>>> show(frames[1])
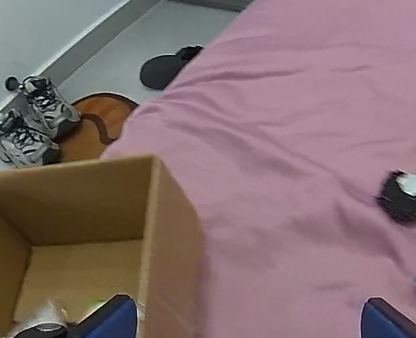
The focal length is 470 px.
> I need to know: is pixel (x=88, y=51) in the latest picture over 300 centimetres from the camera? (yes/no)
No
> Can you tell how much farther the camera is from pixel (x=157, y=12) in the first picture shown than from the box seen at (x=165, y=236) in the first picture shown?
130.6 centimetres
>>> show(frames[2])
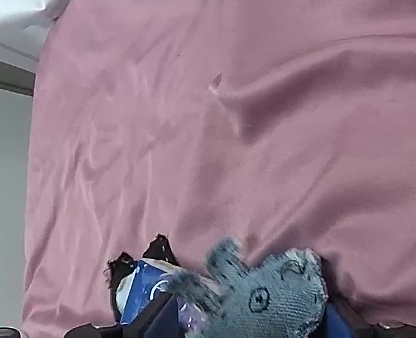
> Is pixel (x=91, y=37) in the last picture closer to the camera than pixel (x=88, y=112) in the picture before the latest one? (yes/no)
Yes
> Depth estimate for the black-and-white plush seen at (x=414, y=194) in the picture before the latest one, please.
30.8 centimetres
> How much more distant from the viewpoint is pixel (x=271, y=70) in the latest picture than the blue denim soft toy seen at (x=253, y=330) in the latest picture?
4.6 centimetres
